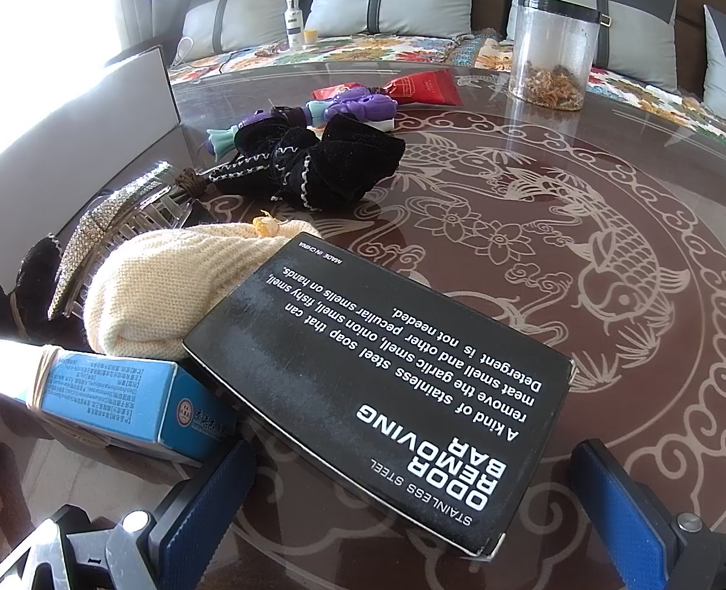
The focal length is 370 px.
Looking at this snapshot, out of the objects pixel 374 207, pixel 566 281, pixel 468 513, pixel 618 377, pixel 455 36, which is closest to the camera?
pixel 468 513

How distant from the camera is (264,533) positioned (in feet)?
0.314

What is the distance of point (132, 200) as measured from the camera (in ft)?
0.450

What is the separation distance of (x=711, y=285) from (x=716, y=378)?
0.069m

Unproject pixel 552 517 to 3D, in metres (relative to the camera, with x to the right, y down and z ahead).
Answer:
(0.057, 0.068, 0.088)

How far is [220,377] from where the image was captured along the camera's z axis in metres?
0.096

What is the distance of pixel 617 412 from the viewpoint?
0.352ft

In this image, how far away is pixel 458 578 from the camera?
81 mm

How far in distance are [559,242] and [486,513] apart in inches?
5.76

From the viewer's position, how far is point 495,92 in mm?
331

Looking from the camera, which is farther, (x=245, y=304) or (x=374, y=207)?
(x=374, y=207)

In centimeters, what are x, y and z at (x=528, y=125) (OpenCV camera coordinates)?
(13.4, -14.8, 27.1)

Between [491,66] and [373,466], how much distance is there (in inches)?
33.36

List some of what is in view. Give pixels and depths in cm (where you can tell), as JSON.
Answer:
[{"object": "cream knit pouch", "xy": [174, 294], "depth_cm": 10.9}, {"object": "round table", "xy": [677, 403], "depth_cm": 10.4}, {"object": "clear jar", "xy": [550, 51]}, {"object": "red packet", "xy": [422, 88], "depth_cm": 28.5}]

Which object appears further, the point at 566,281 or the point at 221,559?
the point at 566,281

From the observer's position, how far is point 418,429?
0.265 ft

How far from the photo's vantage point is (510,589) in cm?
7.6

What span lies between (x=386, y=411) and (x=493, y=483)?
0.030 metres
